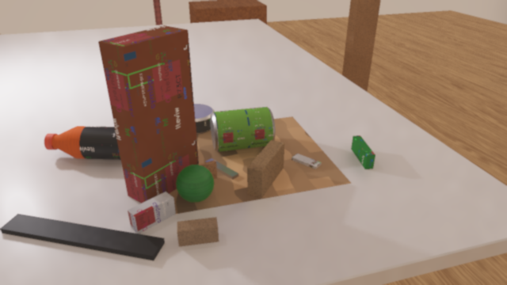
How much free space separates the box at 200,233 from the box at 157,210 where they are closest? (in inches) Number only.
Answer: 1.6
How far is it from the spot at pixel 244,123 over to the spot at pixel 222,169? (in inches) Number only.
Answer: 3.6
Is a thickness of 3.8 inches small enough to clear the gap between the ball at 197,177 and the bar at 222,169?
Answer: No
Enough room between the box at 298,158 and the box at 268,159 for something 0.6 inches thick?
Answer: Yes
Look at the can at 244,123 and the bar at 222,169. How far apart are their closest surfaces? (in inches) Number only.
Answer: 0.8
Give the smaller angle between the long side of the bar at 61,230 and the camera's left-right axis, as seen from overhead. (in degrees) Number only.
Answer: 13
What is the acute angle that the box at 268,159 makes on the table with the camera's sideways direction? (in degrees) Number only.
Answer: 66
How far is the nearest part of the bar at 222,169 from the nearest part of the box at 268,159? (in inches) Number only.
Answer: 1.4
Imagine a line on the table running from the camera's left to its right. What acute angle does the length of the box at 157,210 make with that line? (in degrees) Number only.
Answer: 44
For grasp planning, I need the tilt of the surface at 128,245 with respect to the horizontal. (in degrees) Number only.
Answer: 0
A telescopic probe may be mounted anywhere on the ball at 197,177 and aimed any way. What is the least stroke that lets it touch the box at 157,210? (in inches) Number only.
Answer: 0.6
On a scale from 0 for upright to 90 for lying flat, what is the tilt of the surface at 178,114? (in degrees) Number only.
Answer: 0
